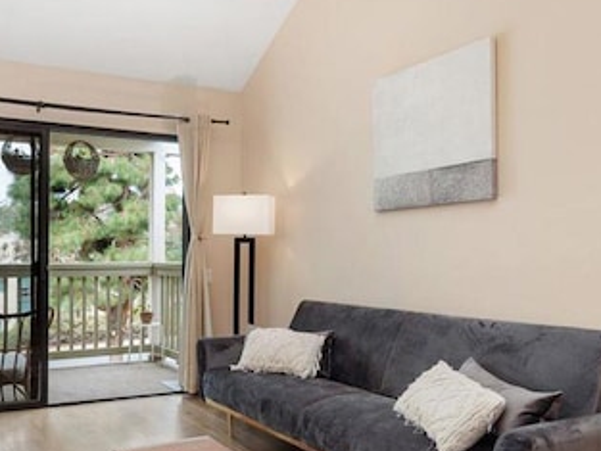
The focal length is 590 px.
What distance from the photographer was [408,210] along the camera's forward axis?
3.47 meters

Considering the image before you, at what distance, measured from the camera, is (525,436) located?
197 centimetres

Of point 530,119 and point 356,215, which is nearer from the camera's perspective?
point 530,119

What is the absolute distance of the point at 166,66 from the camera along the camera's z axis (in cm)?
443

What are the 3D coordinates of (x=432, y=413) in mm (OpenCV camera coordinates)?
(482, 715, 2341)

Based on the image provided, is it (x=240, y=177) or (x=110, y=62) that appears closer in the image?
(x=110, y=62)

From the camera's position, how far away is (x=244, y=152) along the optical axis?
16.4ft

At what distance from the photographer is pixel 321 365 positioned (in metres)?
3.47

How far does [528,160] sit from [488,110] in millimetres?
316

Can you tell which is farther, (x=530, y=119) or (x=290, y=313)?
(x=290, y=313)

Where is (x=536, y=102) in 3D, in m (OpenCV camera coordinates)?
(0.99, -0.52, 2.86)

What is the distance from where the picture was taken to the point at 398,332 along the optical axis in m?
3.25

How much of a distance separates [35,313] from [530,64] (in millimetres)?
3336

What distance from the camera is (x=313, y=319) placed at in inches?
149

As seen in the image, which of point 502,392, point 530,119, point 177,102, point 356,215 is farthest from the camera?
point 177,102

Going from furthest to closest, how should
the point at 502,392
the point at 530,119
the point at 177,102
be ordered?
the point at 177,102, the point at 530,119, the point at 502,392

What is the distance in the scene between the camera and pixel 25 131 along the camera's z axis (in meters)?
3.92

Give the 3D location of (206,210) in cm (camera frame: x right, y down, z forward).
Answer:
(-76, -12, 467)

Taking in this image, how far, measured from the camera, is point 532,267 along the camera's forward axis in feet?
9.37

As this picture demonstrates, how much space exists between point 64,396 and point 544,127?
11.6 feet

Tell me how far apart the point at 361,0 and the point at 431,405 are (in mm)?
2495

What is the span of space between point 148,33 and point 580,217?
115 inches

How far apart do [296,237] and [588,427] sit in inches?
97.6
